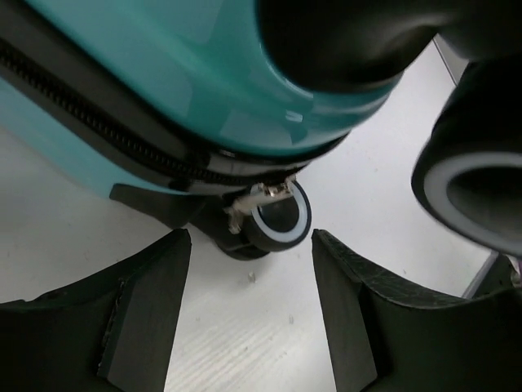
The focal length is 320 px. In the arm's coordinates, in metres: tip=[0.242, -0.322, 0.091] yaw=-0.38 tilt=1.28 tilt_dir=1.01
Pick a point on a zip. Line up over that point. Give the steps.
Zip: pixel (106, 131)
Spot straight below the gripper: (250, 235)
Gap right in the picture ≈ -0.067 m
Gap up in the picture ≈ 0.014 m
Picture right, in the arm's axes = (cos(yaw), sin(yaw)) = (cos(-0.38), sin(-0.38)) = (0.929, -0.371)
Picture up, in the arm's axes = (-sin(yaw), cos(yaw)) = (0.371, 0.929)
Move = gap right × picture right + gap up × picture up = -0.067 × (0.929, -0.371) + 0.014 × (0.371, 0.929) = (-0.057, 0.038) m
New position = tip + move = (0.242, -0.322) + (-0.057, 0.038) = (0.185, -0.284) m
Distance to move = √((-0.057)² + 0.038²) = 0.069 m
Lined up already (within 0.02 m)? 0.069 ≥ 0.02, so no
